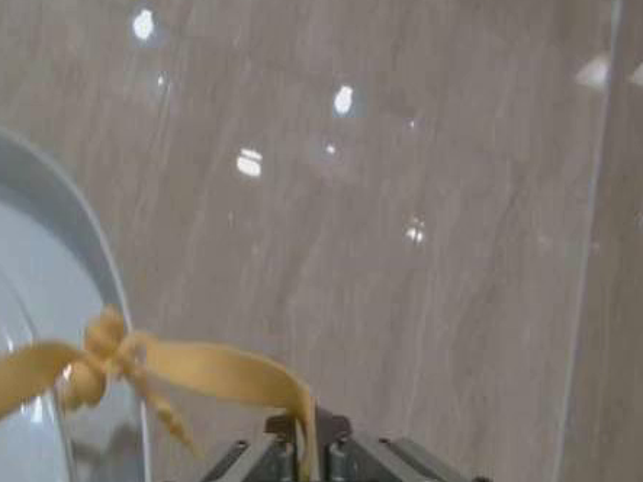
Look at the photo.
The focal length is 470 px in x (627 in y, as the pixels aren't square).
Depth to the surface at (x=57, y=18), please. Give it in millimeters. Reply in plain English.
Depth: 625 mm.
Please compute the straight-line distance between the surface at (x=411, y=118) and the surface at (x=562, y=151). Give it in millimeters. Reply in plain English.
Approximately 202 mm.
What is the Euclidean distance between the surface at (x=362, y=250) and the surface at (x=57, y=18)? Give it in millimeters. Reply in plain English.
467 mm or so.
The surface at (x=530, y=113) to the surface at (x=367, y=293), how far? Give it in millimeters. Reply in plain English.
It comes to 289 mm.
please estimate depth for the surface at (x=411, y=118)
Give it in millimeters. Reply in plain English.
Maybe 646 mm.
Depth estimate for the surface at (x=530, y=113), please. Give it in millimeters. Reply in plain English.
About 659 mm from the camera.
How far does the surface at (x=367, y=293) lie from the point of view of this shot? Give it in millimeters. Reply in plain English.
It's about 594 mm away.
